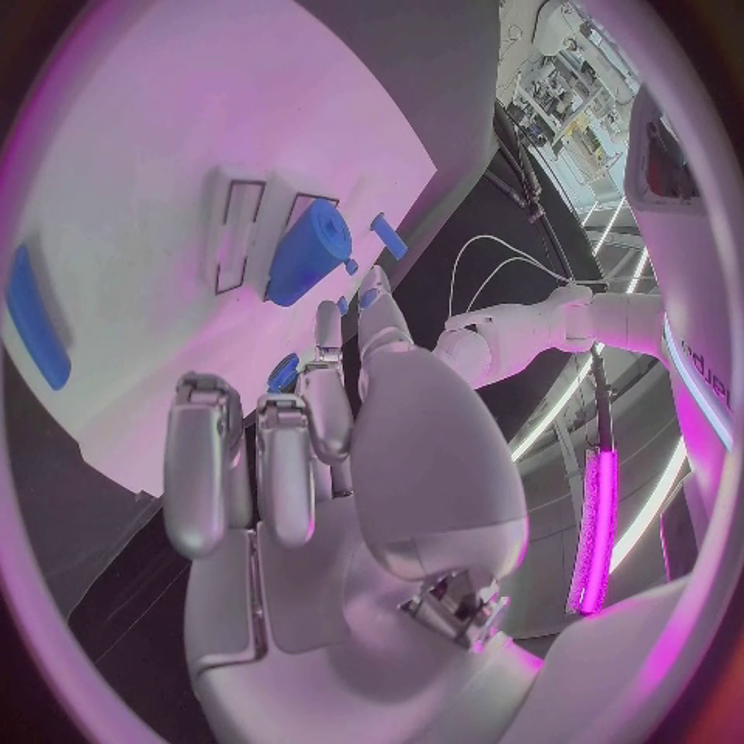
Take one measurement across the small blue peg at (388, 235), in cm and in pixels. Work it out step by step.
Physical size ≈ 4.6 cm
Edge pixels: (375, 219), (404, 255)
Apparent size = √((404 − 375)² + (255 − 219)²) = 46 px
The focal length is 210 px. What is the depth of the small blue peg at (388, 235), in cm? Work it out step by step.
Distance from the camera = focal length × physical size / apparent size = 210 × 4.6 / 46 = 21.0 cm
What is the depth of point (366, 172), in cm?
14.4
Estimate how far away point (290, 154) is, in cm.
8.5
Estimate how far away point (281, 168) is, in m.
0.087
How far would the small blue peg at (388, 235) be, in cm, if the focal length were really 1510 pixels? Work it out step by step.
Distance from the camera = focal length × physical size / apparent size = 1510 × 4.6 / 46 = 151.0 cm
